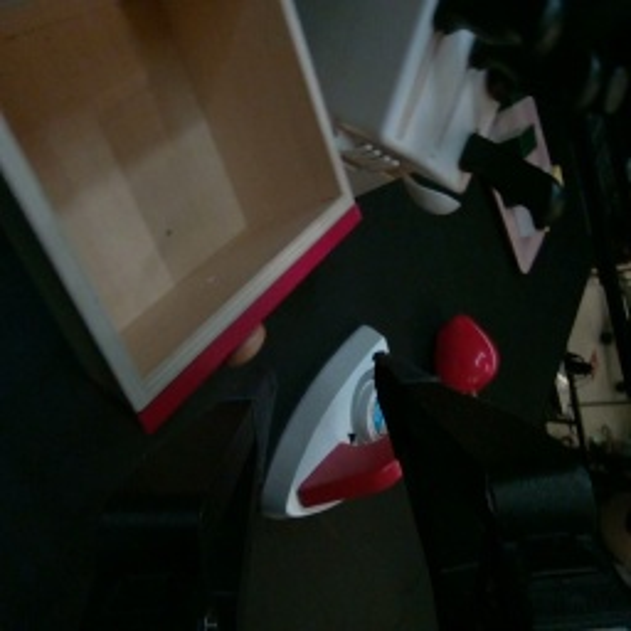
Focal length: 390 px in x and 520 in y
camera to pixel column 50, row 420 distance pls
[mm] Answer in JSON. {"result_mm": 151}
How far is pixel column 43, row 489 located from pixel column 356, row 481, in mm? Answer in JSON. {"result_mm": 132}
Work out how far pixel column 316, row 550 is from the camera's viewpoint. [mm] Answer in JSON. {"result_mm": 227}
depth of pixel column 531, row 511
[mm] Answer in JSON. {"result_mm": 71}
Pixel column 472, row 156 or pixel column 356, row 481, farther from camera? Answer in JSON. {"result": "pixel column 356, row 481"}
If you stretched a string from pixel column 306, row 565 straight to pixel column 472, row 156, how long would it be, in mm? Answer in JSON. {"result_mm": 184}
